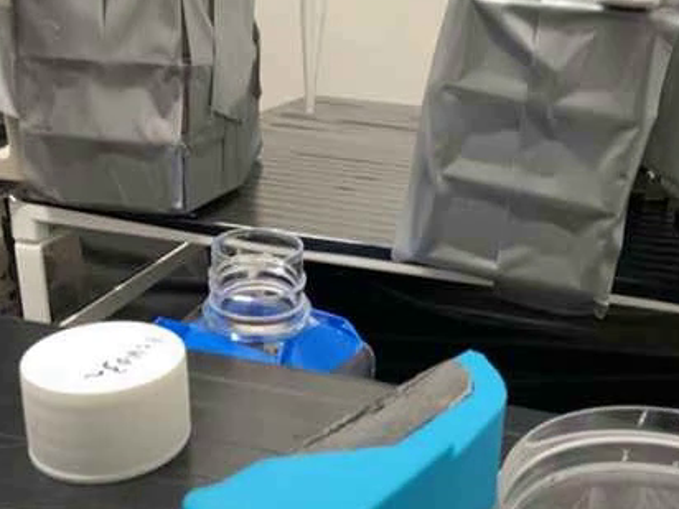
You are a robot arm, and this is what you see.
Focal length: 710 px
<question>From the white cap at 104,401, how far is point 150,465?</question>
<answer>0.9 in</answer>
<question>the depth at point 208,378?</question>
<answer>8.4 in</answer>
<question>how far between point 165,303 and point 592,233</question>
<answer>13.3 in</answer>
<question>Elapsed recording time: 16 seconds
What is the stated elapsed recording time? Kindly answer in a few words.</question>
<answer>16 seconds</answer>
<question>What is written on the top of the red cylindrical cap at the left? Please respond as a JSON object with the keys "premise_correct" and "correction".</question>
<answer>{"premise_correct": false, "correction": "The cylindrical cap at the left is white, not red; it bears dark handwritten marks that are not clearly legible."}</answer>
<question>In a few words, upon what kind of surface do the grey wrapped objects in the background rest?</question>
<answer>A dark, ridged surface with a pale frame</answer>
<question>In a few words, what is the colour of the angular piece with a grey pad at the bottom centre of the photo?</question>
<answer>Bright blue</answer>
